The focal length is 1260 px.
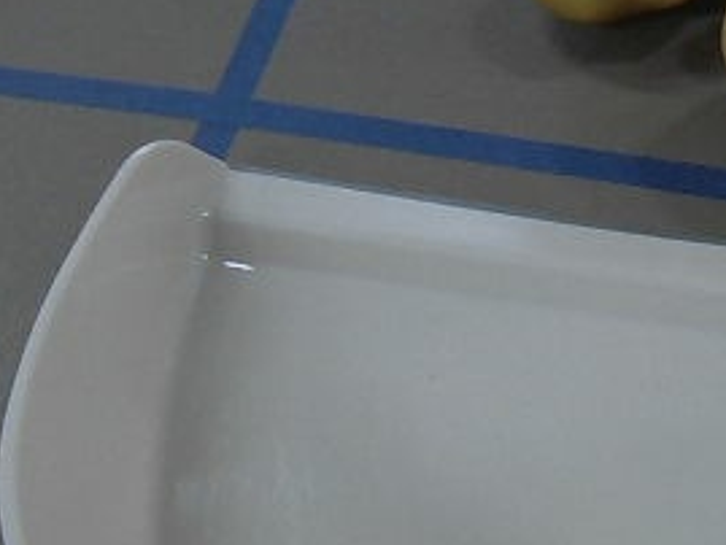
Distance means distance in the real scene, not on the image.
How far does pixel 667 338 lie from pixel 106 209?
0.409 ft

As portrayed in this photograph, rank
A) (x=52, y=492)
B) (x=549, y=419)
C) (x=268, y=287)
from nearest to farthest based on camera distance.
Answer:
(x=52, y=492), (x=549, y=419), (x=268, y=287)

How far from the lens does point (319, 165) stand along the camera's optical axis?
31.5cm

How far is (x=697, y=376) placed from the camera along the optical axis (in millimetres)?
263

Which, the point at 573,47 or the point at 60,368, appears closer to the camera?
the point at 60,368

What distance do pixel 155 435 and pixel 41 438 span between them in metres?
0.031

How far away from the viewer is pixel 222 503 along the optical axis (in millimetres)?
257

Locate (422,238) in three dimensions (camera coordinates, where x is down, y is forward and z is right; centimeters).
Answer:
(-0.8, 29.2, 1.4)

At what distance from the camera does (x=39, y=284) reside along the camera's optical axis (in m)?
0.300

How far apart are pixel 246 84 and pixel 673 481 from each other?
0.155m

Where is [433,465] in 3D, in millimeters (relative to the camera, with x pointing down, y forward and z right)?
(40, 257, 14)

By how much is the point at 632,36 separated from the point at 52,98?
15.1 centimetres

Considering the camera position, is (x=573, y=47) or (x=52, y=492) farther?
(x=573, y=47)

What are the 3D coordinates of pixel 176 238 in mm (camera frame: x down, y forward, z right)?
(-7, 292, -42)

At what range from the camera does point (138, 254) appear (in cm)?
28.2

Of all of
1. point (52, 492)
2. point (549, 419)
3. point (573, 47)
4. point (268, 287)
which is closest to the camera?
point (52, 492)

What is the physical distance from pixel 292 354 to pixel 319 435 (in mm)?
22

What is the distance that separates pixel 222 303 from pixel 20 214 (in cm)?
6.0

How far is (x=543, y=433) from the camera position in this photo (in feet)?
0.850

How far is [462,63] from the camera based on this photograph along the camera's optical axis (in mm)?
332

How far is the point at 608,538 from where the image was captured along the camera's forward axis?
0.796 feet

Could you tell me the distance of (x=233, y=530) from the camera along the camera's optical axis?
0.253 metres
